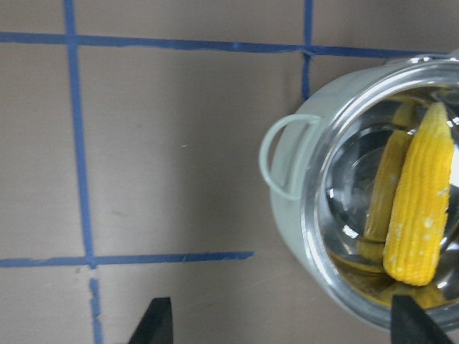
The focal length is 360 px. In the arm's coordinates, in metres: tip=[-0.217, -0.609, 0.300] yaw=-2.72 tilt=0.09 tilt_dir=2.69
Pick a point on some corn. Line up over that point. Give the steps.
Corn: pixel (418, 219)
Where the gripper would land: (247, 183)
Gap right in the image ≈ 0.162 m
Gap up in the image ≈ -0.019 m
Image right, in the arm's axes = (cos(yaw), sin(yaw)) = (cos(-2.72), sin(-2.72)) = (-0.912, -0.409)
Image up, in the arm's axes = (-sin(yaw), cos(yaw)) = (0.409, -0.912)
Move = gap right · image right + gap up · image up = 0.162 · (-0.912, -0.409) + (-0.019) · (0.409, -0.912) = (-0.156, -0.049) m
Target = tip + move = (-0.217, -0.609) + (-0.156, -0.049) = (-0.373, -0.658) m
Length of the move = √((-0.156)² + (-0.049)²) = 0.164 m
Lined up before the move (within 0.02 m)? 0.164 ≥ 0.02, so no
